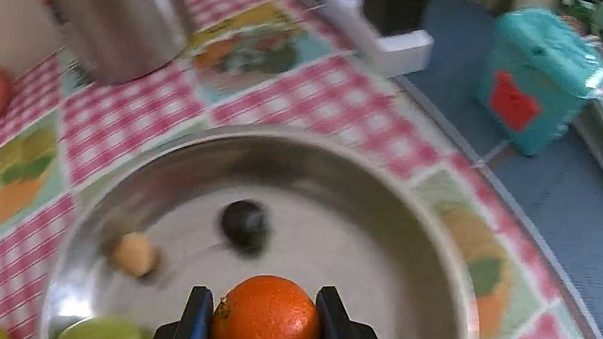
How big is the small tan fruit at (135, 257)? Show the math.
Physical size ≈ 2.8 cm
Endpoints: (119, 238), (149, 274)
Size in pixels = √((149 - 119)² + (274 - 238)²) = 47 px
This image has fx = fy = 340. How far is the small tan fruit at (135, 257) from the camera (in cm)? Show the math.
Distance = focal length · physical size / size in pixels = 340 · 2.8 / 47 = 20.3 cm
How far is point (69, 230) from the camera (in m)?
0.186
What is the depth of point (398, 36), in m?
0.227
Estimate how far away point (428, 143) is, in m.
0.213
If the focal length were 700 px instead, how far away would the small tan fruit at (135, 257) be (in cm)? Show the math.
Distance = focal length · physical size / size in pixels = 700 · 2.8 / 47 = 41.7 cm
